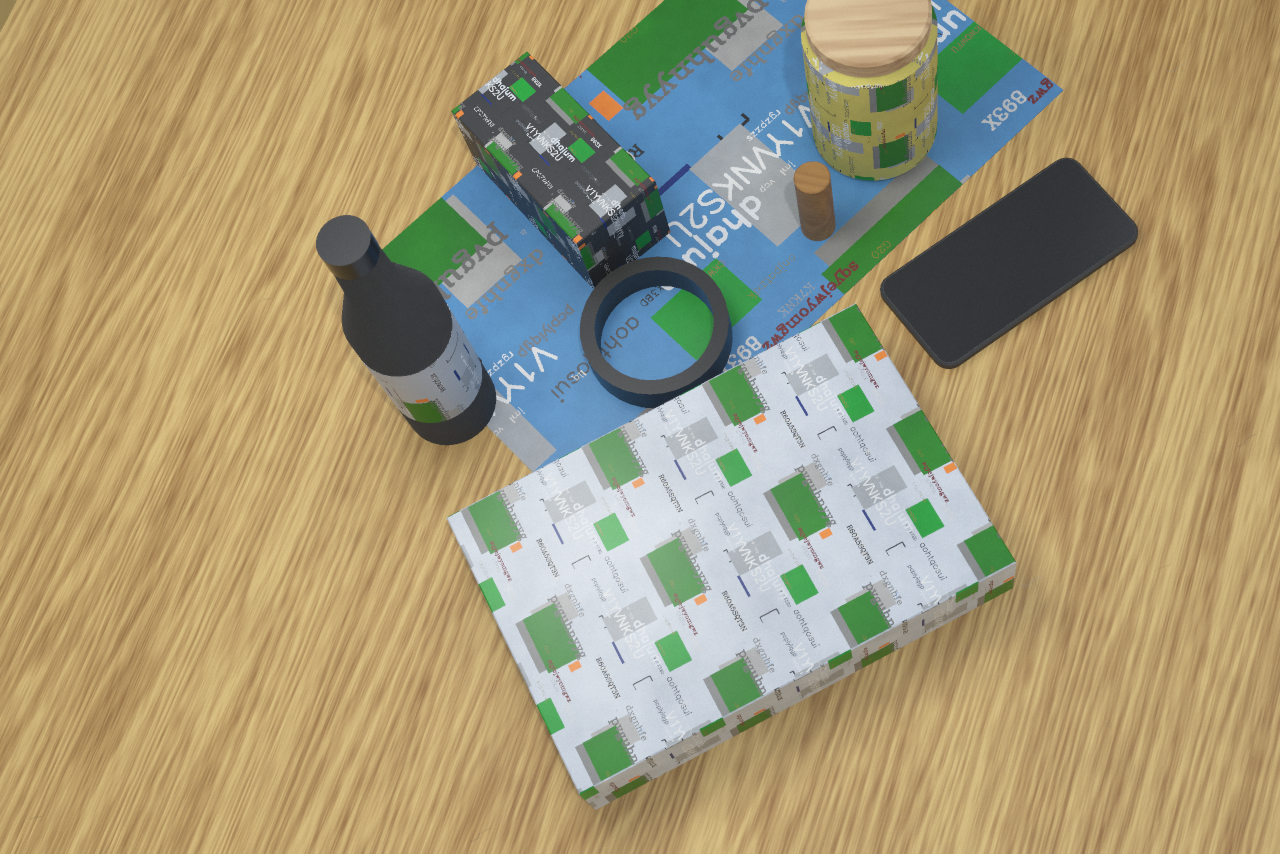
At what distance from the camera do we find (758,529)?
41.26 inches

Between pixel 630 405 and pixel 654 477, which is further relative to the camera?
pixel 630 405

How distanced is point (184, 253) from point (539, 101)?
0.277 metres

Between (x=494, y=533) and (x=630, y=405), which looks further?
(x=630, y=405)

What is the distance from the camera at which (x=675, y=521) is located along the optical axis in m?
1.057

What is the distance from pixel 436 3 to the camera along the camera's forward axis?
1281mm

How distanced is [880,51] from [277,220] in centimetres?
43.7

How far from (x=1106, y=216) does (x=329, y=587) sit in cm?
54.2

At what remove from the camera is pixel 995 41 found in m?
1.201

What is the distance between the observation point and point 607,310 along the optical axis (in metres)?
1.165

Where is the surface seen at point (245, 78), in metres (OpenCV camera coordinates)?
(-0.280, -0.248, 1.283)

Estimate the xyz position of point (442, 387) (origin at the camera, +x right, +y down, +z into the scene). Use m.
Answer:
(-0.118, -0.024, 1.079)

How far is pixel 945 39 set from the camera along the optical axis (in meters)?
1.207

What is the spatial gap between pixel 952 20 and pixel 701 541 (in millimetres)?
414

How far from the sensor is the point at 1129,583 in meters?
1.059

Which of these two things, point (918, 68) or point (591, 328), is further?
point (591, 328)

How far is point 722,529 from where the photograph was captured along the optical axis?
1051 millimetres
